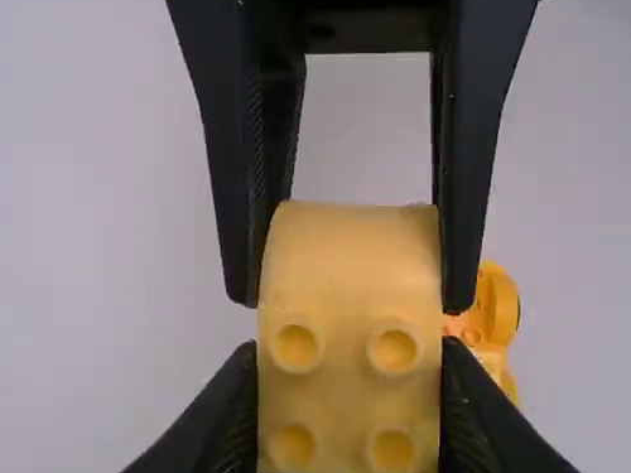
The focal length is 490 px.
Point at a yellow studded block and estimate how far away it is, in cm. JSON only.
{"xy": [351, 303], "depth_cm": 8.3}
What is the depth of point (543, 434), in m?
0.249
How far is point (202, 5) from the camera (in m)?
0.081
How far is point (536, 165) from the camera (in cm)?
30.7
